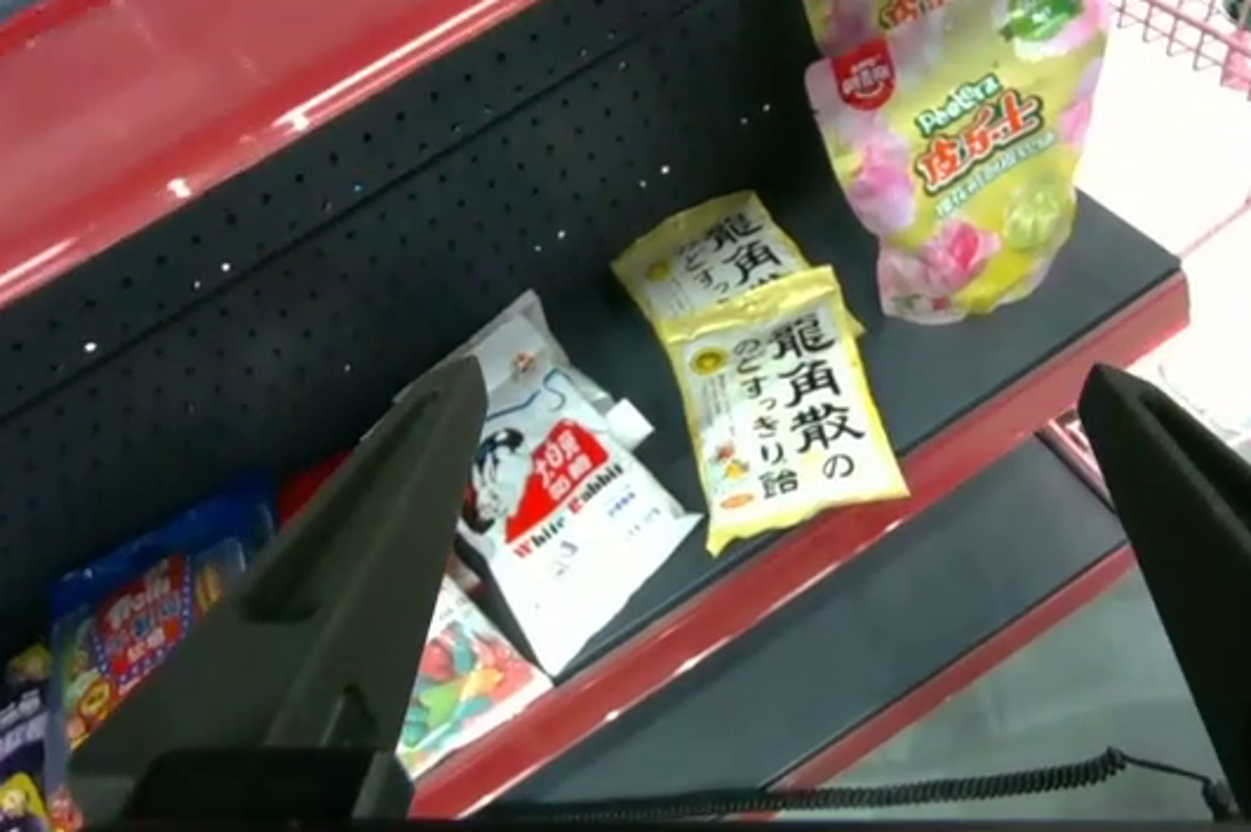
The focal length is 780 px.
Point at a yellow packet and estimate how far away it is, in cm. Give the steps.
Location: (795, 459)
Edge pixels: (692, 433), (863, 380)
Size in pixels = √((863 − 692)² + (433 − 380)²) = 179 px
True size ≈ 11.9 cm
Depth = focal length × true size / size in pixels = 780 × 11.9 / 179 = 51.9 cm
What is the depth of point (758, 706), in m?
0.83
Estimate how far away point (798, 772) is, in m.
0.81
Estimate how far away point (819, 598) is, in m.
0.87
